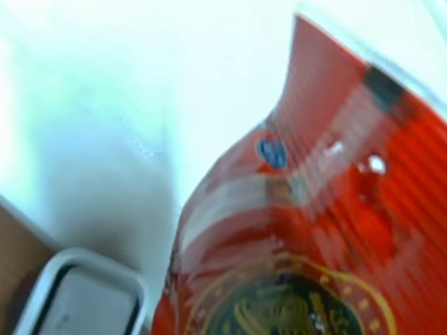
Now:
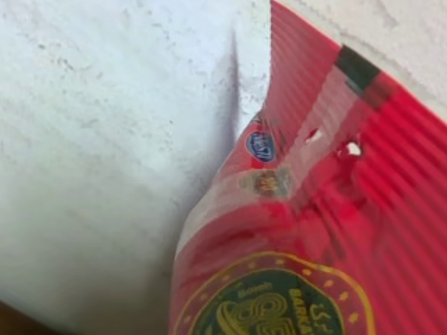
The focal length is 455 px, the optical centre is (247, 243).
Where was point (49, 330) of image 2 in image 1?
[35, 229]
